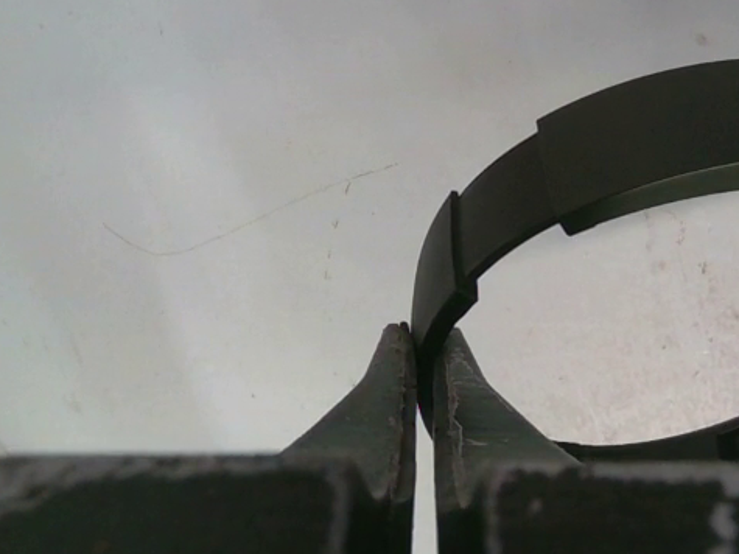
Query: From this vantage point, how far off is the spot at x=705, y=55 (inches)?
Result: ~11.2 inches
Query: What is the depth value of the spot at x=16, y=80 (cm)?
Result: ~37.9 centimeters
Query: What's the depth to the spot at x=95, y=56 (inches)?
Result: ~14.3 inches
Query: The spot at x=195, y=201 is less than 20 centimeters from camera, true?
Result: no
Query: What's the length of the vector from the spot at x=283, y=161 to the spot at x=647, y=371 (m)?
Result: ~0.209 meters
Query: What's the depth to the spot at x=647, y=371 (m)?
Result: ~0.313 meters
